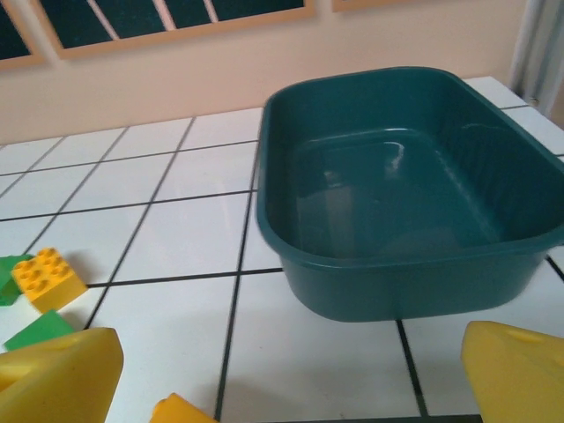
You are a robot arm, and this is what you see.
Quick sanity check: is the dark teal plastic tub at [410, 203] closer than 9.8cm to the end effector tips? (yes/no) no
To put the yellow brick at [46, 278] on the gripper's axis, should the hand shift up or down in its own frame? down
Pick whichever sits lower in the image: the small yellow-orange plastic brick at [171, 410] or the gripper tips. the small yellow-orange plastic brick at [171, 410]
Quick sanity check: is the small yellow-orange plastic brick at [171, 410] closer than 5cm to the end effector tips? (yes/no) no
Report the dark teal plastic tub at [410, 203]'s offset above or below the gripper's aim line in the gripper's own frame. down 4.1cm
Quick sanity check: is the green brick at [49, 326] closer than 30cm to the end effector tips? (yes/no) yes
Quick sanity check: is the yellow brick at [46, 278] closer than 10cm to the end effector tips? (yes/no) no
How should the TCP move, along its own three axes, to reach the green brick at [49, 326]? left 14.8cm, then down 8.6cm, then forward 9.4cm
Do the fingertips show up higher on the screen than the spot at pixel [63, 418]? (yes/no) yes
